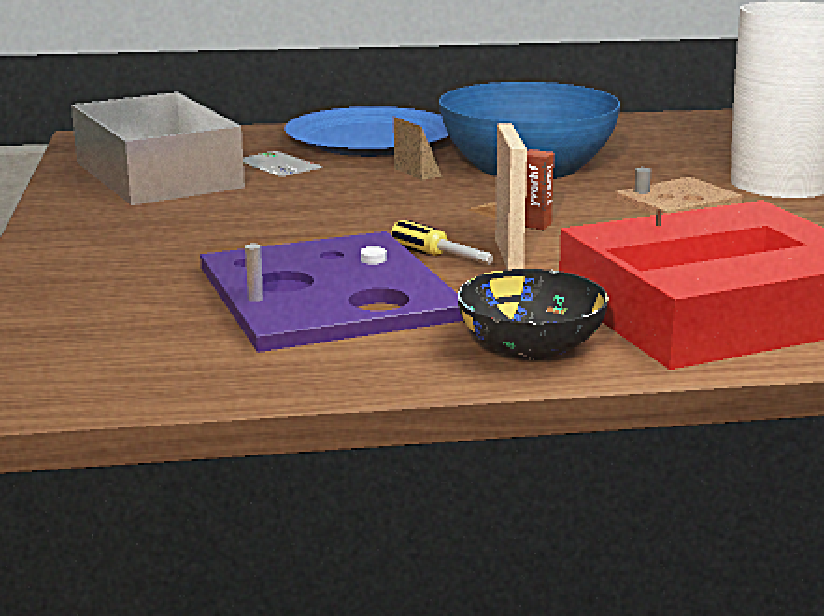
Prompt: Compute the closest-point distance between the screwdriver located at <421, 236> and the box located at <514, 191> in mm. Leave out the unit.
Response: 12

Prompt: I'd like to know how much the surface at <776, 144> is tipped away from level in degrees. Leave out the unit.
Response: 88

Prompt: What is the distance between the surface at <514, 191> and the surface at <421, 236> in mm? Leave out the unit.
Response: 101

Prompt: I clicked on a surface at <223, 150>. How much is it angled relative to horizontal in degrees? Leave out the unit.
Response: 90

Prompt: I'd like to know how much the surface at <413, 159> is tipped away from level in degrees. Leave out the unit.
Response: 90

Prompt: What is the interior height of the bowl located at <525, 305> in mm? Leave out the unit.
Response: 32

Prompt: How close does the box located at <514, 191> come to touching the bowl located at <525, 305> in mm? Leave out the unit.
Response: 101

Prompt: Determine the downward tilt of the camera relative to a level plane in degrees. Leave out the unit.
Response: 22

